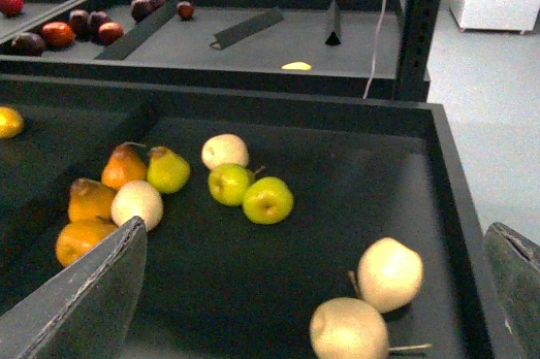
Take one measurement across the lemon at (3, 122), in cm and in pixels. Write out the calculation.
True size ≈ 7.2 cm
Endpoints: (3, 105), (3, 138)
Size in pixels = 138 - 105 = 33 px
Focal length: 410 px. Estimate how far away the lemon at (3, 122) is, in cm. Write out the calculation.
Distance = focal length · true size / size in pixels = 410 · 7.2 / 33 = 89.5 cm
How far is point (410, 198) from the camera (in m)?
0.705
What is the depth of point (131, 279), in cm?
8.9
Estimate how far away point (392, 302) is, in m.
0.483
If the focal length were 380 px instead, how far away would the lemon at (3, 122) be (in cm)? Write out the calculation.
Distance = focal length · true size / size in pixels = 380 · 7.2 / 33 = 82.9 cm
